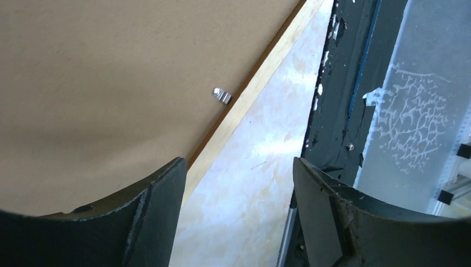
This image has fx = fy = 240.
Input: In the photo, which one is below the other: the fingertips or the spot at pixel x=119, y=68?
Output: The fingertips
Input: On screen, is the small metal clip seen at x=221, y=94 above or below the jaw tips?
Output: Above
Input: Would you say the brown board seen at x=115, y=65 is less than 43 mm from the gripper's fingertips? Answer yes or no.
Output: No
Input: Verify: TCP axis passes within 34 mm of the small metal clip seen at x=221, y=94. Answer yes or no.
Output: Yes
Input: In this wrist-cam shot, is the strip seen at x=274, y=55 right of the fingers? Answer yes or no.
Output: Yes
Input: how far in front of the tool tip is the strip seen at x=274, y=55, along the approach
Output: Approx. 97 mm
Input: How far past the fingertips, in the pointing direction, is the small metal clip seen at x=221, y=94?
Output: Approx. 63 mm
